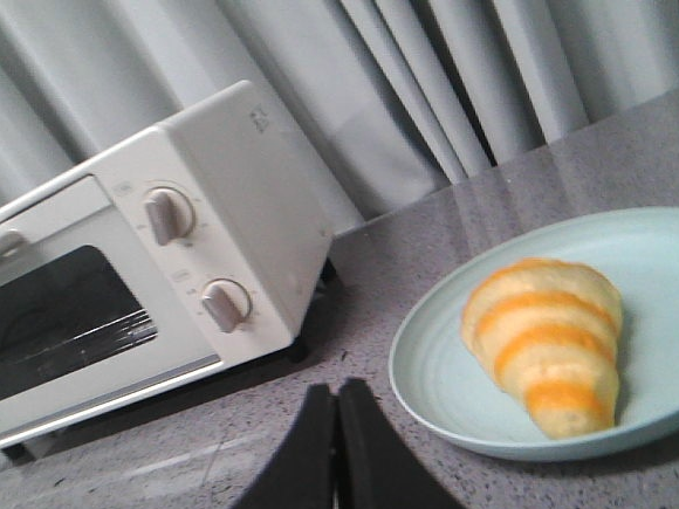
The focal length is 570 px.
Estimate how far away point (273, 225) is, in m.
0.456
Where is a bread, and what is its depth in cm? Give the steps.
Location: (542, 318)
Edges: (465, 343), (615, 351)
Size in pixels = √((615 - 465)² + (351 - 343)²) = 150 px
True size ≈ 7.9 cm
Depth = focal length × true size / size in pixels = 570 × 7.9 / 150 = 30.0 cm
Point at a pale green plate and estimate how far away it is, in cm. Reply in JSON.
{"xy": [652, 250], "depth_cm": 34.1}
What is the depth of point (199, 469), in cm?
39.0
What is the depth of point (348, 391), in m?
0.107
